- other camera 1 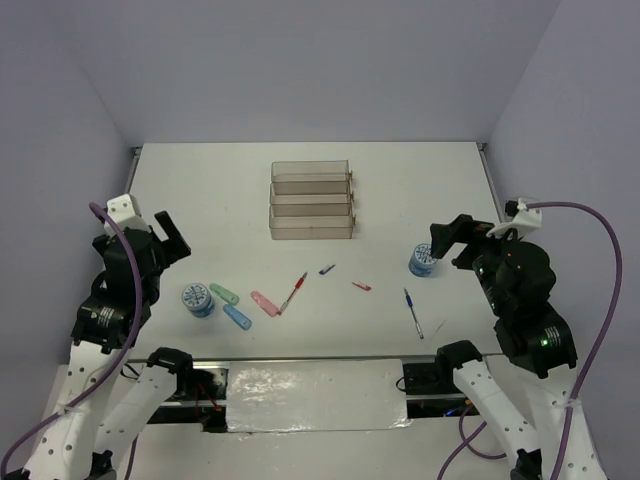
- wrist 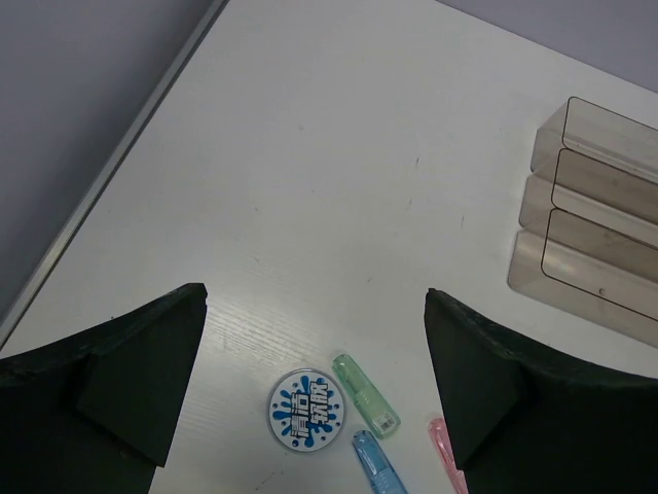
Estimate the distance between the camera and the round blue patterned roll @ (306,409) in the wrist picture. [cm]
About 31.3 cm.
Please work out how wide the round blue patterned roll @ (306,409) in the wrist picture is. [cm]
5.9 cm or so.
